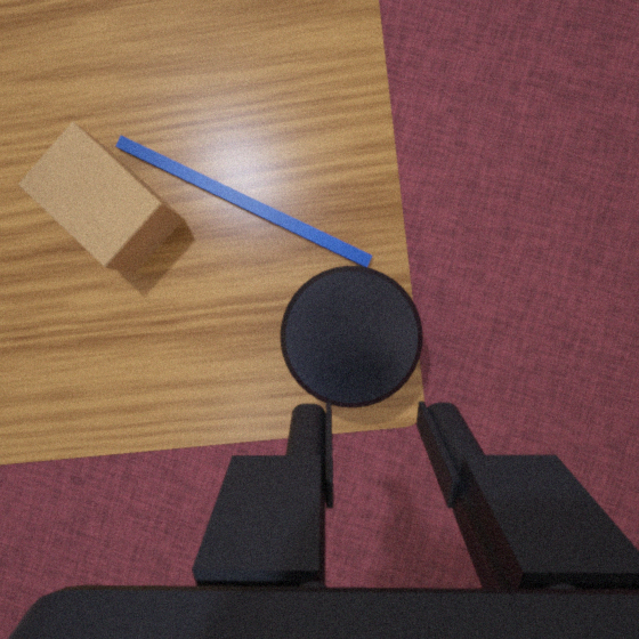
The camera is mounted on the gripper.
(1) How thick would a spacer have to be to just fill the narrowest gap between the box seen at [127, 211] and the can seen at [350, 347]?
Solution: 10 cm
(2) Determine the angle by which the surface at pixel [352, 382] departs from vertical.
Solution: 90 deg
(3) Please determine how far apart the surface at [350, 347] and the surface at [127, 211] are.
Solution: 16 cm
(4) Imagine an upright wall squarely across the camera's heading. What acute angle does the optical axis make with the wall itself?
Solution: 3 deg
